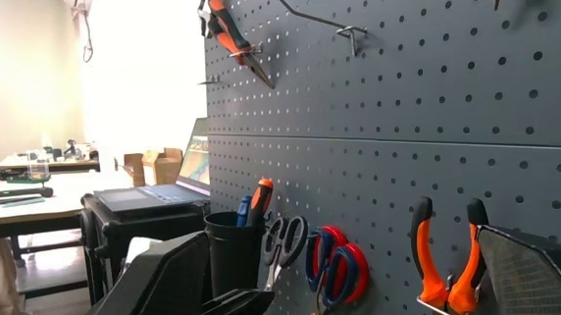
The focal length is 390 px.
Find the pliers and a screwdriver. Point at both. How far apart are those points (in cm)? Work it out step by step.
Pliers: pixel (217, 22), depth ≈ 56.3 cm
Screwdriver: pixel (262, 194), depth ≈ 51.4 cm
Difference across the image ≈ 26.6 cm
Depth difference = 56.3 - 51.4 = 4.9 cm
Straight-line distance = √(difference across the image² + depth difference²) = √(26.6² + 4.9²) = 27.0 cm
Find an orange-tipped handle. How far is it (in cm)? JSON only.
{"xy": [434, 289], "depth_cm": 30.0}
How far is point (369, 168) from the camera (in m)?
0.381
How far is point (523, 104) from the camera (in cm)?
25.9
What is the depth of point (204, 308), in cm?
33.4
